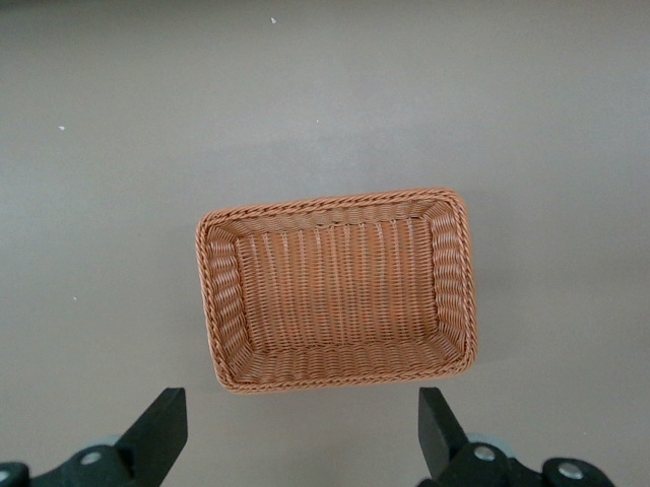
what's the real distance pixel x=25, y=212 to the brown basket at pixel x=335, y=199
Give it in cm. roughly 45.6 cm
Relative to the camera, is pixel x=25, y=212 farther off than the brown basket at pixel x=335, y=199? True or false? true
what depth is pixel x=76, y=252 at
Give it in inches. Roughly 22.5 in.
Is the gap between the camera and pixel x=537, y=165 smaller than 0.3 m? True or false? false
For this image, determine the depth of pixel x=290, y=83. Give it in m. Depth: 0.540 m.
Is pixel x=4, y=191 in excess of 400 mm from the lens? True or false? true
